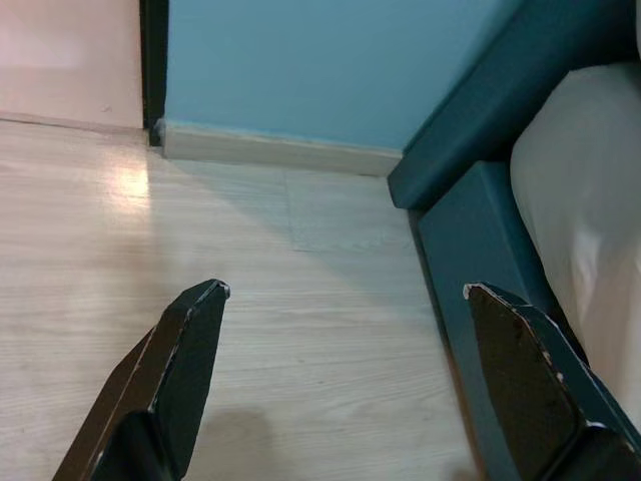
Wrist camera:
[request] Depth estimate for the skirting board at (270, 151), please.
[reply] 76.2 centimeters.
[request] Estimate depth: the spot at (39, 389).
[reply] 49.7 centimeters.
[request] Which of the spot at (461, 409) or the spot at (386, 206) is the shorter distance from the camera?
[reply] The spot at (461, 409).
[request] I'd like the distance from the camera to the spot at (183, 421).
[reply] 7.8 centimeters.
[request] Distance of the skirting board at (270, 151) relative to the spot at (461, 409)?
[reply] 57.8 centimeters.
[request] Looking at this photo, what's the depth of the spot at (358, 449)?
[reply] 59.6 centimeters.
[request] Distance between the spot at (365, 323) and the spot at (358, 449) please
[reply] 20.3 centimeters.
